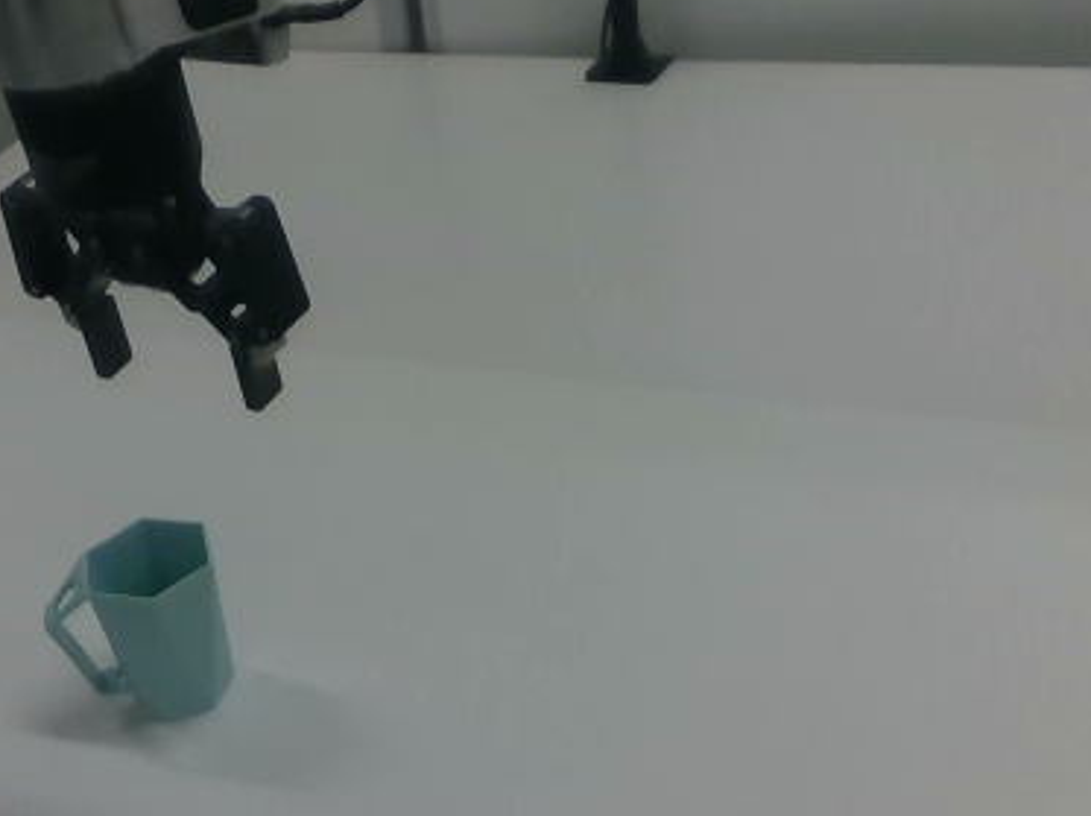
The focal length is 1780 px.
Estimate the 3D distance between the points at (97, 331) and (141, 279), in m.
0.060
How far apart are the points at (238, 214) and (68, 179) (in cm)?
7.2
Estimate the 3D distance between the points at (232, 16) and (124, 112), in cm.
5.9
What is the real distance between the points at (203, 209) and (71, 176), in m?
0.058
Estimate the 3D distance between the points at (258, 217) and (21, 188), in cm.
12.8
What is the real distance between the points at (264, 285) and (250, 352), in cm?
4.5
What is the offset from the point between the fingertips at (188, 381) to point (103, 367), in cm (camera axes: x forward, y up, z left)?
1.4, 0.8, 4.2
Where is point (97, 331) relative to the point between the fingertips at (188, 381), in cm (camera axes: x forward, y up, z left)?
0.6, 2.4, 4.4
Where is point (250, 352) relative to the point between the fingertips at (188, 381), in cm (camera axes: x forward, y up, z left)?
-4.9, 1.1, -3.2
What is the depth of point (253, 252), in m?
0.749
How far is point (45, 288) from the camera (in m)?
0.838
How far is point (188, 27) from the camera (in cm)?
71.2
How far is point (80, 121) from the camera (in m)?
0.721
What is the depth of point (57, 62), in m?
0.700
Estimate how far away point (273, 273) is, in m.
0.760
